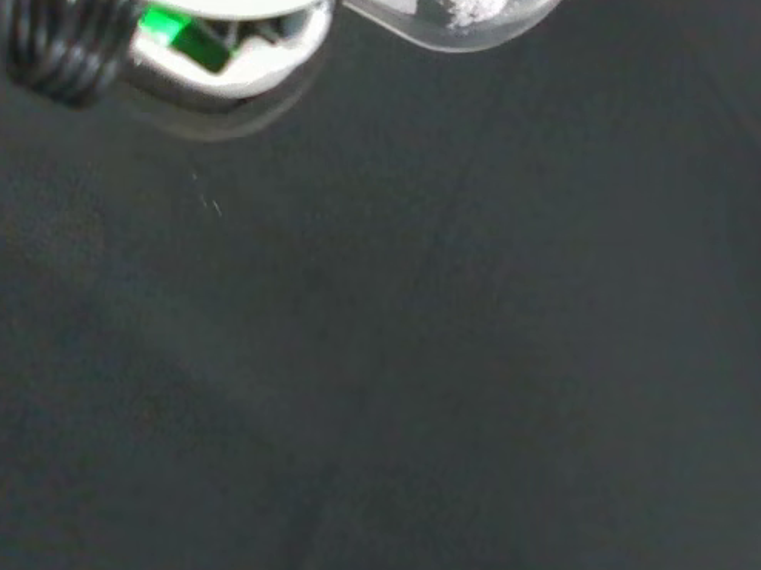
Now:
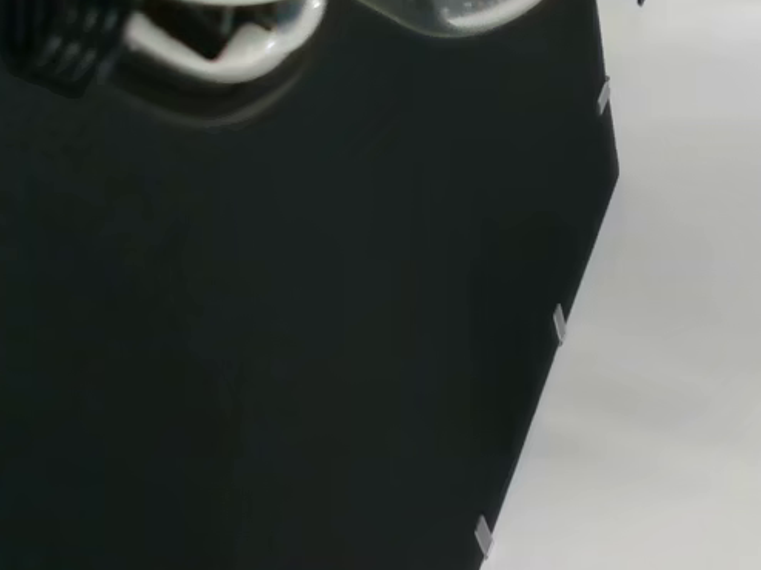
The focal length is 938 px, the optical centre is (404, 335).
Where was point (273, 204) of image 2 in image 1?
[518, 208]
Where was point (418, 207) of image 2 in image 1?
[677, 176]
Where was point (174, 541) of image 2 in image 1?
[503, 569]
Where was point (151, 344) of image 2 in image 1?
[430, 373]
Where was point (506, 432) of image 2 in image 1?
out of view
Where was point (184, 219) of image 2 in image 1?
[432, 244]
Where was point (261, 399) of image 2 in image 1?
[556, 410]
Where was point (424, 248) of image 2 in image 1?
[696, 218]
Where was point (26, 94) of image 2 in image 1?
[257, 160]
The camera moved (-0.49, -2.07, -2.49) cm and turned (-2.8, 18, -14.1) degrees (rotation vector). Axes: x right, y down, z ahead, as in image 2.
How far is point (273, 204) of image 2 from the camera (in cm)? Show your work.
Match in image 1: (518, 208)
Lens distortion: small
Corrected for the turn = (518, 208) rotated by (2.8, -18, 14.1) degrees = (257, 156)
Disparity in y = 156 - 204 = -48 px
Pixels from centre = 156 - 335 = -179 px
Depth = (focal length × move down - pixels from centre × move ahead) / disparity = (938 × (-2.07) - (-179) × (-2.49)) / (-48) = (-1941.66 - 445.71) / (-48) = -2387.37 / (-48) = 49.7 cm
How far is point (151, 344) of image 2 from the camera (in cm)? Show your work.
Match in image 1: (430, 373)
Lens distortion: small
Corrected for the turn = (430, 373) rotated by (2.8, -18, 14.1) degrees = (126, 296)
Disparity in y = 296 - 344 = -48 px
Pixels from centre = 296 - 335 = -39 px
Depth = (focal length × move down - pixels from centre × move ahead) / disparity = (938 × (-2.07) - (-39) × (-2.49)) / (-48) = (-1941.66 - 97.11) / (-48) = -2038.77 / (-48) = 42.5 cm
